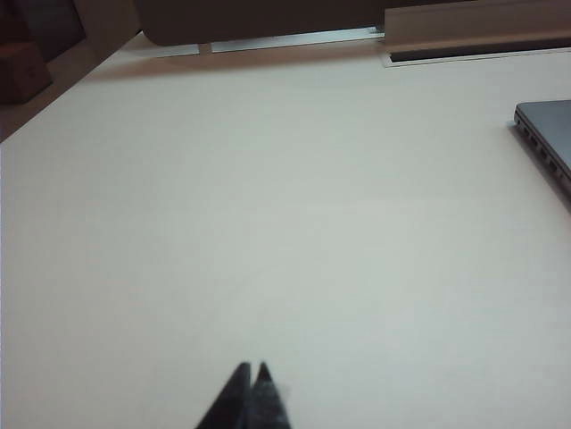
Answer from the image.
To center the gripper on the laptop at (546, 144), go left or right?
Right.
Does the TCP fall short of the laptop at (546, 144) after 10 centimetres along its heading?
Yes.
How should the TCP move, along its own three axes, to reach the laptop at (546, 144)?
Right by 22.4 centimetres / down by 3.7 centimetres / forward by 27.3 centimetres.
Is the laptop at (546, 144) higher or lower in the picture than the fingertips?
Higher.
